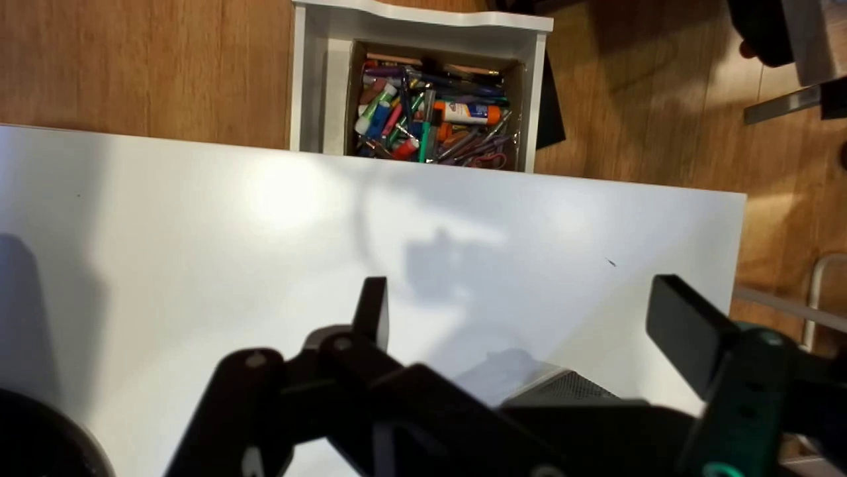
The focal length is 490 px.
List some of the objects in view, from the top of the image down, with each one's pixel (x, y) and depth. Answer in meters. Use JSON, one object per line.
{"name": "white drawer", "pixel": [325, 32], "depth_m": 0.643}
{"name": "cardboard box", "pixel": [512, 71], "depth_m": 0.688}
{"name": "green marker", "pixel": [430, 95], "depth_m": 0.682}
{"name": "blue marker", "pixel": [379, 118], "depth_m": 0.677}
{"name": "green marker", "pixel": [361, 126], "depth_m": 0.674}
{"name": "red scissors", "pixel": [498, 160], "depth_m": 0.701}
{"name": "black mesh object", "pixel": [564, 385], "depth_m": 0.372}
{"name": "black round object", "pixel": [36, 440], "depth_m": 0.338}

